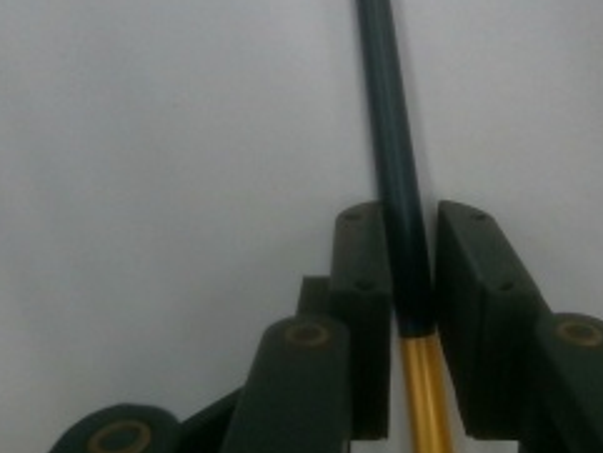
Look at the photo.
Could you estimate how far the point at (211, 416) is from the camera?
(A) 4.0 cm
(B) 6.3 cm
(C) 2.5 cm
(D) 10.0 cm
B
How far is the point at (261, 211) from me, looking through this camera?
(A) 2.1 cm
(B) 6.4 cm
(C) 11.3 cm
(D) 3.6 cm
C
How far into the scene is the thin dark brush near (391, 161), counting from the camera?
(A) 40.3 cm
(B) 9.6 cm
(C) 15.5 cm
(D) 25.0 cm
B
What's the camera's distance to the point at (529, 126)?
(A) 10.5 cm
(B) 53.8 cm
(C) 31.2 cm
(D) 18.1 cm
A
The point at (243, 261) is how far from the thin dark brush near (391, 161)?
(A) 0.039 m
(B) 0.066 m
A
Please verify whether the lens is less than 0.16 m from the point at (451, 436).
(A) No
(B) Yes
B
